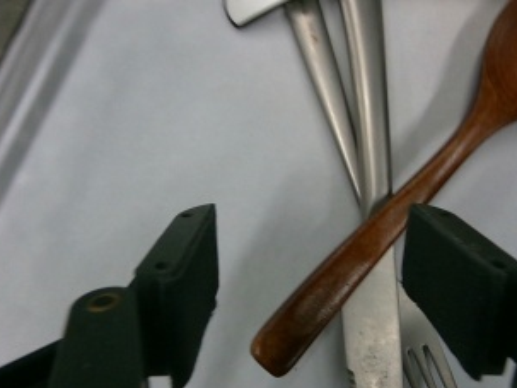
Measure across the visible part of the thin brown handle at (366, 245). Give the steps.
True span ≈ 12.2 cm
Edges: (261, 365), (495, 100)
Span in pixels = √((495 - 261)² + (365 - 100)²) = 354 px
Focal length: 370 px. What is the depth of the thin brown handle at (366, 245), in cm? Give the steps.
Distance = focal length · true span / span in pixels = 370 · 12.2 / 354 = 12.8 cm
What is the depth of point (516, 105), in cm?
12.9
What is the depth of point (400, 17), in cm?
13.9
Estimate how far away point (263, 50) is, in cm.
14.2
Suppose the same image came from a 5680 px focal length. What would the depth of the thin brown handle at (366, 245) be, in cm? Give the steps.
Distance = focal length · true span / span in pixels = 5680 · 12.2 / 354 = 195.8 cm
